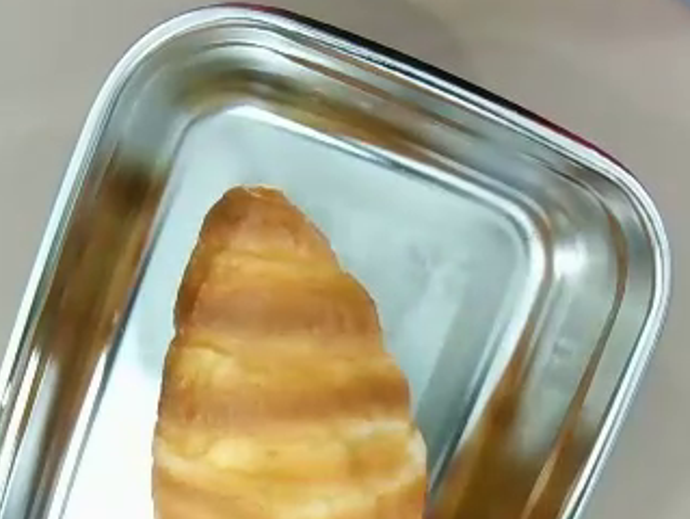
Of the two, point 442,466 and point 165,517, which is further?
point 442,466

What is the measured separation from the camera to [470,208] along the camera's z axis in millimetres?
205

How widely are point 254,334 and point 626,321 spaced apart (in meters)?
0.083

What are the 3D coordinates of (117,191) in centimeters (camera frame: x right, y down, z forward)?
(-5.2, -1.6, 17.4)

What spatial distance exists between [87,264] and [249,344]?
42 millimetres

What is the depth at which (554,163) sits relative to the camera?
0.545 ft

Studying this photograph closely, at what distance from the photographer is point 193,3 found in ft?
0.652

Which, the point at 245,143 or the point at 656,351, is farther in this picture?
the point at 656,351

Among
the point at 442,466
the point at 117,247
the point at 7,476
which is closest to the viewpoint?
the point at 7,476

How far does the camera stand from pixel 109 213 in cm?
17.4

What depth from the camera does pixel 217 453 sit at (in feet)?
0.547

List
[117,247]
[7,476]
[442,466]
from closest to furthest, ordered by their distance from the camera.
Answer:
1. [7,476]
2. [117,247]
3. [442,466]

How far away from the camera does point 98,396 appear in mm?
201

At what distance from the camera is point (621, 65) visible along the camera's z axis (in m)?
0.213

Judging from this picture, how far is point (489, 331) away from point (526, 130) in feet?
0.238

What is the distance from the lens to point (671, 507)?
8.96 inches

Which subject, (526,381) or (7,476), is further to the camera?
(526,381)

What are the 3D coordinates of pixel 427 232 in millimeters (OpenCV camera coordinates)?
(22, -7, 207)

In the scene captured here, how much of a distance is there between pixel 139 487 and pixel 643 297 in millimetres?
141

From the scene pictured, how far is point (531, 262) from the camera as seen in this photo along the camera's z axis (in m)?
0.209

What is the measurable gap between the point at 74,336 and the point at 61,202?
0.046 meters

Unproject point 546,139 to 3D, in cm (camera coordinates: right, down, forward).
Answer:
(4.1, -2.5, 15.6)

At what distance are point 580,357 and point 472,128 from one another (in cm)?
6.2
